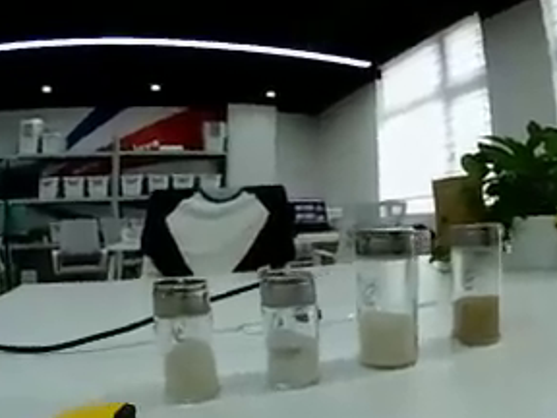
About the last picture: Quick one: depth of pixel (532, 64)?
Depth: 2.37 metres.

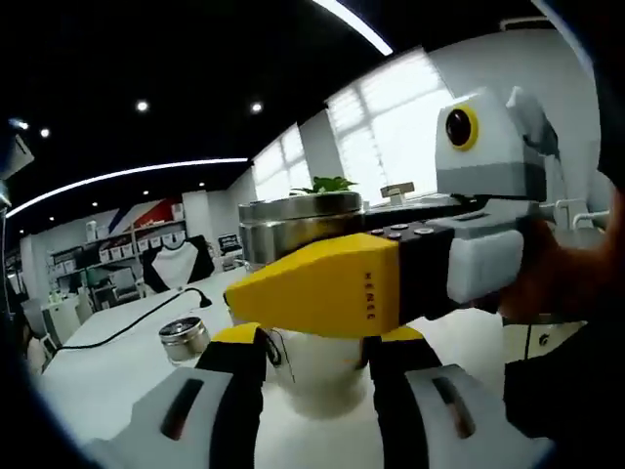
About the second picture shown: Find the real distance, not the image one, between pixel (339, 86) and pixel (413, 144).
Close to 1.40 metres.

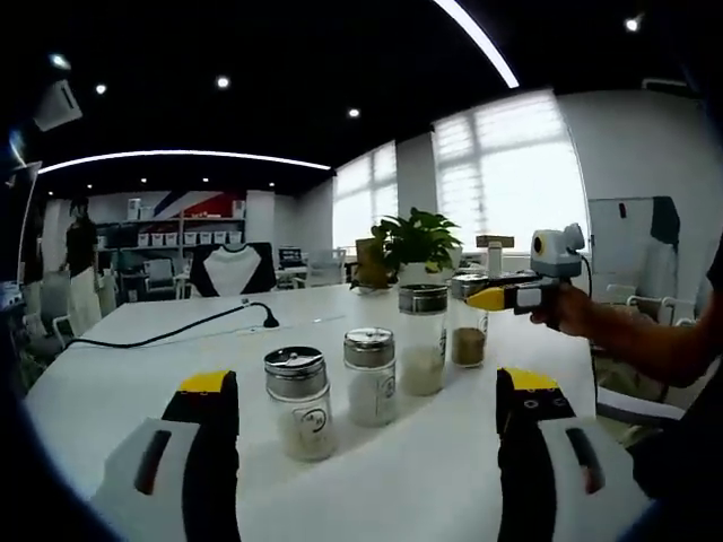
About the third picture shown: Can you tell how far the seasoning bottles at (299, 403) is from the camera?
Depth: 0.13 metres.

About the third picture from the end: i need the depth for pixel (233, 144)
I'd estimate 5.34 metres.

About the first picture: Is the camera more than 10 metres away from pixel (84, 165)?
No

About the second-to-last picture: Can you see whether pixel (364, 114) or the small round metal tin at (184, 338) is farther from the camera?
pixel (364, 114)

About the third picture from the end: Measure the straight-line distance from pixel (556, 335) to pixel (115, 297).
It comes to 0.75 metres.

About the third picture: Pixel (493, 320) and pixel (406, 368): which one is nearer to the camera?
Pixel (406, 368) is nearer.

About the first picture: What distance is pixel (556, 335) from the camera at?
Pixel (556, 335) sits about 0.34 metres away.

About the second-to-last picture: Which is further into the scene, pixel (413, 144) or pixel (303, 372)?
Pixel (413, 144) lies farther out.

